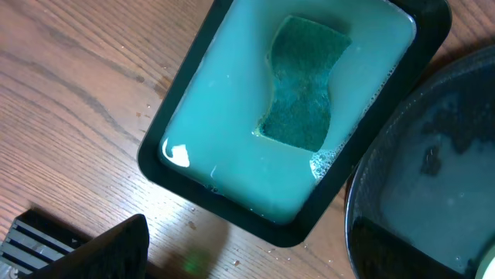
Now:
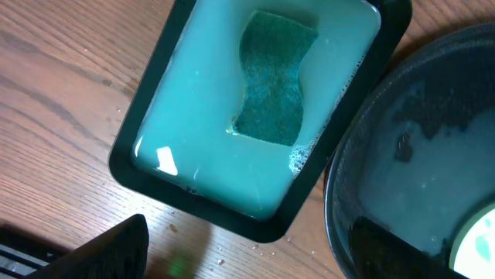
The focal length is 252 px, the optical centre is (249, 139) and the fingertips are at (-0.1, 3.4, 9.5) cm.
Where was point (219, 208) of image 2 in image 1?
[238, 208]
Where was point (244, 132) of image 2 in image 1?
[270, 135]
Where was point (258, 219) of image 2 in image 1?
[277, 223]
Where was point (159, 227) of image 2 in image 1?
[179, 223]
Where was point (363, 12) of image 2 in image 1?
[399, 22]
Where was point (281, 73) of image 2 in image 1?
[311, 78]
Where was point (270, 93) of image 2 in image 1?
[299, 98]
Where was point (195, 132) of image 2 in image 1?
[220, 132]
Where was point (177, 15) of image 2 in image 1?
[213, 16]
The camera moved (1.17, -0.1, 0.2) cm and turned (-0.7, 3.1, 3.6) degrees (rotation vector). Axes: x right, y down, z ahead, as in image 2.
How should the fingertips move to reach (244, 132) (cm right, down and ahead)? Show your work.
Match in image 1: (270, 135)
Lens distortion: small
Corrected for the turn = (270, 135) rotated by (0.7, -3.1, -3.6) degrees = (256, 131)
Disparity in x = 256 - 244 = 12 px
Pixels from centre = 256 - 249 = 7 px
Depth = (focal length × move right - pixels from centre × move ahead) / disparity = (252 × 1.17 - 7 × 0.2) / 12 = (294.84 - 1.4) / 12 = 293.44 / 12 = 24.5 cm
Right of the camera ≈ -0.6 cm
Down from the camera ≈ -0.8 cm
Offset = (right, down, depth) - fingertips = (-0.6, -0.8, 24.5) - (-0.1, 3.4, 9.5) = (-0.5, -4.2, 15.0) cm
Between the fingers? no
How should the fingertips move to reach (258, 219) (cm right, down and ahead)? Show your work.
Match in image 1: (277, 223)
Lens distortion: small
Corrected for the turn = (277, 223) rotated by (0.7, -3.1, -3.6) degrees = (268, 218)
Disparity in x = 268 - 258 = 10 px
Pixels from centre = 268 - 249 = 19 px
Depth = (focal length × move right - pixels from centre × move ahead) / disparity = (252 × 1.17 - 19 × 0.2) / 10 = (294.84 - 3.8) / 10 = 291.04 / 10 = 29.1 cm
Right of the camera = (x - centre x) × depth / focal length = (258 - 249) × 29.1 / 252 = 1.0 cm
Down from the camera = (y - centre y) × depth / focal length = (219 - 139) × 29.1 / 252 = 9.2 cm
Offset = (right, down, depth) - fingertips = (1.0, 9.2, 29.1) - (-0.1, 3.4, 9.5) = (1.1, 5.8, 19.6) cm
Between the fingers? no
